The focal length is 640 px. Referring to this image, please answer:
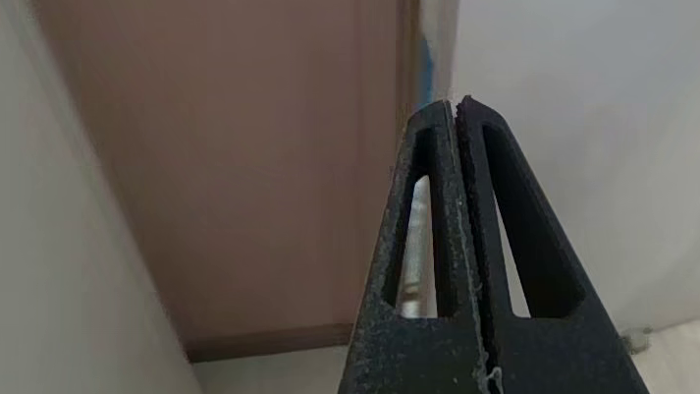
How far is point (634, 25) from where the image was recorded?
0.48m

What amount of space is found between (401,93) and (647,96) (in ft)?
0.72

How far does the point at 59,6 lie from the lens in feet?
1.77

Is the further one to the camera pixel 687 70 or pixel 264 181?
pixel 264 181

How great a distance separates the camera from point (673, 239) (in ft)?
2.41

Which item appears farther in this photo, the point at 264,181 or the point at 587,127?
the point at 264,181

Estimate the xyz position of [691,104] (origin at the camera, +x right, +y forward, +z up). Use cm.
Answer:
(31.4, 56.1, 8.5)

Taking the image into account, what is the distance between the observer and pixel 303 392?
0.83 metres

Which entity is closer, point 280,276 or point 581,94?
point 581,94

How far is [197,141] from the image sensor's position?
0.67 meters

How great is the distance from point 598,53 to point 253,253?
1.577 ft

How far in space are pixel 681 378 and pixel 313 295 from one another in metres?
0.50

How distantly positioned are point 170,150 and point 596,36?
1.418 feet

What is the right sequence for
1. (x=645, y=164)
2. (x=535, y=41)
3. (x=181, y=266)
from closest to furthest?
1. (x=535, y=41)
2. (x=645, y=164)
3. (x=181, y=266)

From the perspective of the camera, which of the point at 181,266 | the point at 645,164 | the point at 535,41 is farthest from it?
the point at 181,266

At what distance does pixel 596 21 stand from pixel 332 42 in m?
0.24

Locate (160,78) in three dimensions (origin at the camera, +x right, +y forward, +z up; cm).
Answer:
(-17.5, 61.0, 11.2)

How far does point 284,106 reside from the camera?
2.123 ft

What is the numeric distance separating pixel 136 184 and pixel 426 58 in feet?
1.20

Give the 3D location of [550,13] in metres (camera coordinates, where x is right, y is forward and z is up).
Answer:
(0.150, 0.458, 0.136)

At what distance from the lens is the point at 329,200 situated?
0.76m

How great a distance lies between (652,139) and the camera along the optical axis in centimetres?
58.7

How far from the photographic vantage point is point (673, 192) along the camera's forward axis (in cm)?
66.0
